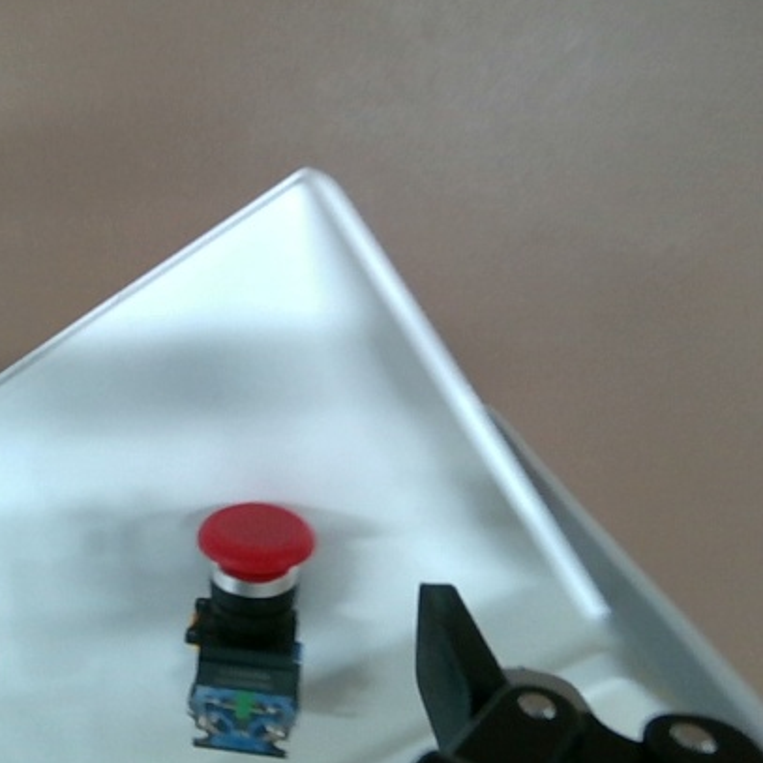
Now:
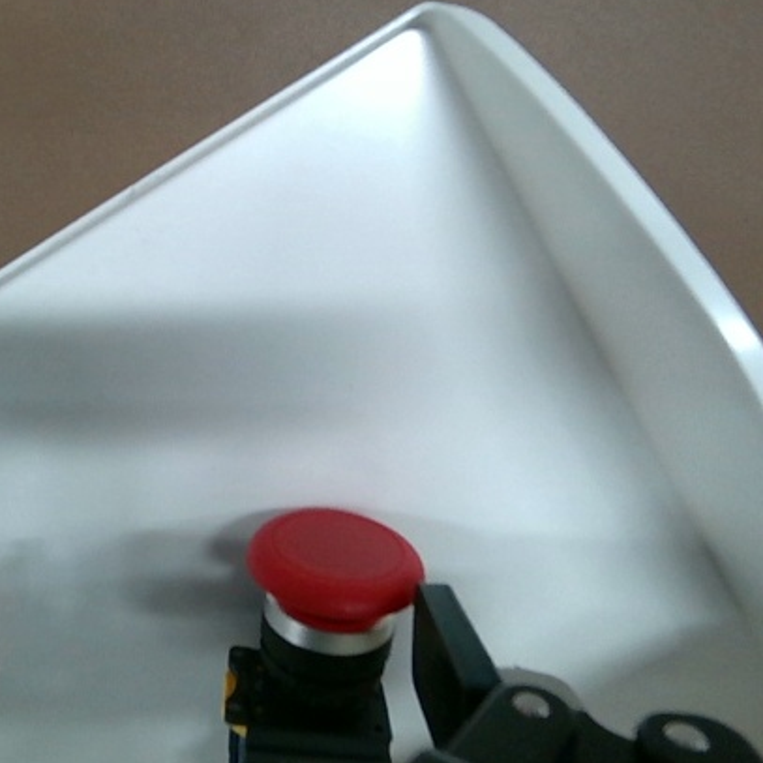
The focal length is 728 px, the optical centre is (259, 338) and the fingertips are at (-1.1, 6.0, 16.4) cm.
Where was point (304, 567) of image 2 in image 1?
[235, 541]
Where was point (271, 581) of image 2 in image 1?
[212, 551]
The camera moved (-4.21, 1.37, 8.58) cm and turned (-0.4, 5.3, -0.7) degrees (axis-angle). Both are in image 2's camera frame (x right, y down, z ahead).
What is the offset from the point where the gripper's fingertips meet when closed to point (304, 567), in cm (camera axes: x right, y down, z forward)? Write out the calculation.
Same point in image 1: (235, 541)
Lens distortion: small
Corrected for the turn = (235, 541) rotated by (0.4, -5.3, 0.7) degrees = (165, 536)
Shift in x = 165 − 304 = -139 px
Pixels from centre = 165 − 259 = -94 px
Depth = (focal length × move right − pixels from centre × move ahead) / shift = (728 × (-4.21) − (-94) × 8.58) / (-139) = (-3064.88 − (-806.52)) / (-139) = -2258.36 / (-139) = 16.2 cm
Right of the camera = (x − centre x) × depth / focal length = (304 − 259) × 16.2 / 728 = 1.0 cm
Down from the camera = (y − centre y) × depth / focal length = (567 − 338) × 16.2 / 728 = 5.1 cm
From the fingertips = (right, down, depth) − fingertips = (1.0, 5.1, 16.2) − (-1.1, 6.0, 16.4) = (2.1, -0.9, -0.2) cm
If I closed now, would that point be between the fingertips? maybe
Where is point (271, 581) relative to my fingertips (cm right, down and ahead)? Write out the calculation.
Same point in image 1: (212, 551)
Lens distortion: small
Corrected for the turn = (212, 551) rotated by (0.4, -5.3, 0.7) degrees = (141, 547)
Shift in x = 141 − 271 = -130 px
Pixels from centre = 141 − 259 = -118 px
Depth = (focal length × move right − pixels from centre × move ahead) / shift = (728 × (-4.21) − (-118) × 8.58) / (-130) = (-3064.88 − (-1012.44)) / (-130) = -2052.44 / (-130) = 15.8 cm
Right of the camera = (x − centre x) × depth / focal length = (271 − 259) × 15.8 / 728 = 0.3 cm
Down from the camera = (y − centre y) × depth / focal length = (581 − 338) × 15.8 / 728 = 5.3 cm
From the fingertips = (right, down, depth) − fingertips = (0.3, 5.3, 15.8) − (-1.1, 6.0, 16.4) = (1.4, -0.7, -0.6) cm
If I closed now, would that point be between the fingertips? yes
